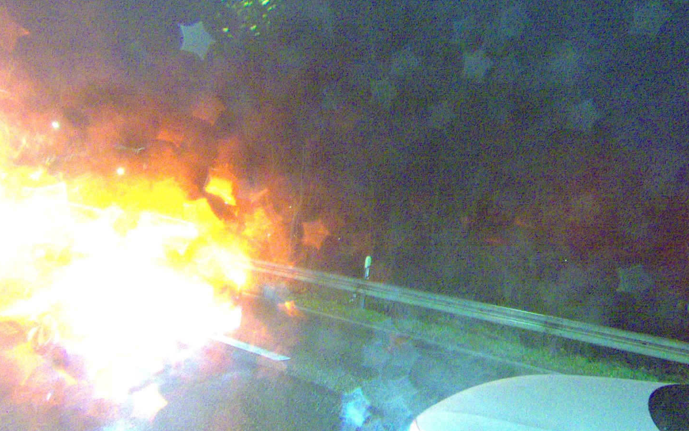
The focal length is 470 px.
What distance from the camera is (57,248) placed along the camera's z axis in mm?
4769

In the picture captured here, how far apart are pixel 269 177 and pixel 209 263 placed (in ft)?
40.6

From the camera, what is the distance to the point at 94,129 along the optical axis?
1418 inches

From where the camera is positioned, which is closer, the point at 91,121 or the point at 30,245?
the point at 30,245

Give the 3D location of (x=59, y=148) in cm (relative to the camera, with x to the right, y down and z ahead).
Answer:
(-1994, -445, 3562)

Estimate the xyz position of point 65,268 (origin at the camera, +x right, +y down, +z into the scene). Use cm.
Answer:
(-255, 48, 459)

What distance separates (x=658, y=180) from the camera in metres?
25.8

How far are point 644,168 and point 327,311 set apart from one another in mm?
22294

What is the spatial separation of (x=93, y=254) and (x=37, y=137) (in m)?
37.0

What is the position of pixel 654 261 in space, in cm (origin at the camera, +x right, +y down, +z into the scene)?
(1525, 215, 2179)

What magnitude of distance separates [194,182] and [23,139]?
18.7m

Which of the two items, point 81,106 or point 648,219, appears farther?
point 81,106

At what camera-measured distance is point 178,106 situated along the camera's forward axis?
40.1m

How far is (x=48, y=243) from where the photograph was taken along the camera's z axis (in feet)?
17.0

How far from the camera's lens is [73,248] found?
4.86 m

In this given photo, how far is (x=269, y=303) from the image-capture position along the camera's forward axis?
10.7 metres

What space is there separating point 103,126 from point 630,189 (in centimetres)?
3593

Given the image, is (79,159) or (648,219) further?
(79,159)

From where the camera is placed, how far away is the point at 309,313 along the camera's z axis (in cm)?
992

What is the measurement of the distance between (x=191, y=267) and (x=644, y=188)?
23.9m

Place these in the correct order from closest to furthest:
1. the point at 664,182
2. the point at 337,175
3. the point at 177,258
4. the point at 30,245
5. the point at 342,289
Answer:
the point at 177,258, the point at 30,245, the point at 342,289, the point at 337,175, the point at 664,182

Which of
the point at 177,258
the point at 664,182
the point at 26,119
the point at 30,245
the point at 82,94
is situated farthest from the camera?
the point at 82,94

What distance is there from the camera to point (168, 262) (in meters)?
4.74
